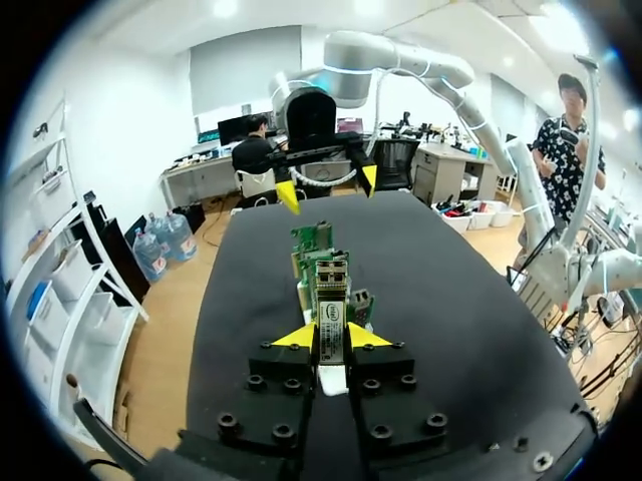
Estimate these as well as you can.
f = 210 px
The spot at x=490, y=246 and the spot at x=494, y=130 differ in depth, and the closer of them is the spot at x=494, y=130.
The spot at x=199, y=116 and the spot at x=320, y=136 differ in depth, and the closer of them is the spot at x=320, y=136.
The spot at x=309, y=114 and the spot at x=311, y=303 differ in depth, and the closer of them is the spot at x=309, y=114.
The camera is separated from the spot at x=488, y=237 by 1815 millimeters.
